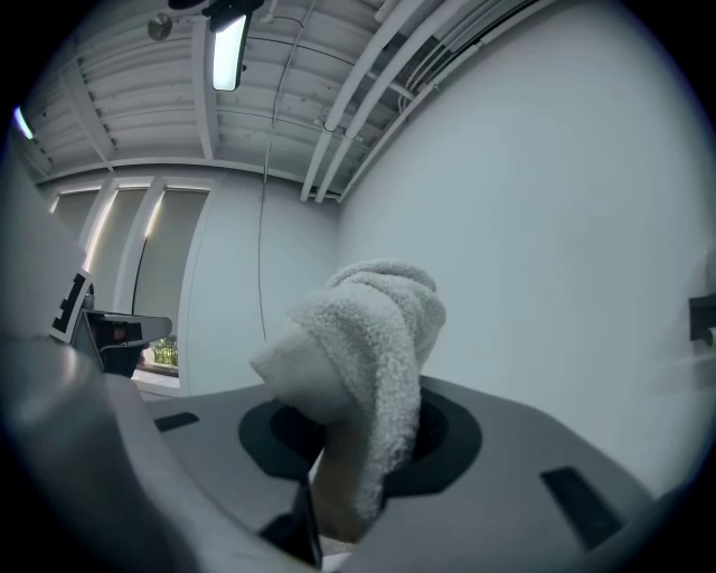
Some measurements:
closest to lens, the surface at (x=397, y=224) or the surface at (x=495, y=351) - The surface at (x=495, y=351)
excess range of the surface at (x=222, y=377) relative to the surface at (x=510, y=332) - 75.3cm
lens-to-surface at (x=473, y=264) distance - 55.9cm
viewer distance to the surface at (x=335, y=157) - 124.1cm
